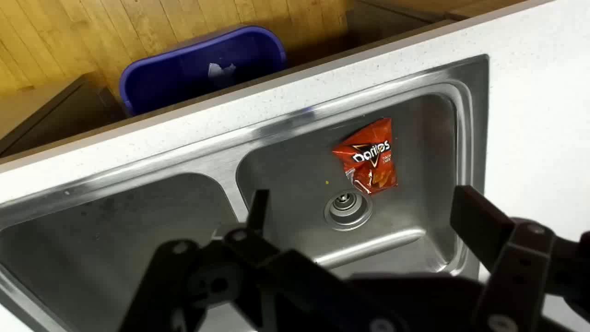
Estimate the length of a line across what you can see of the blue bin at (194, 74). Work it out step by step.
Actual span ≈ 38.1 cm
Edges: (120, 93), (280, 42)
Span in the image = √((280 − 120)² + (93 − 42)²) = 168 px
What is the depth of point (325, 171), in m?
0.686
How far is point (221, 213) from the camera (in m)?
0.697
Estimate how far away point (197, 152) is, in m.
0.475
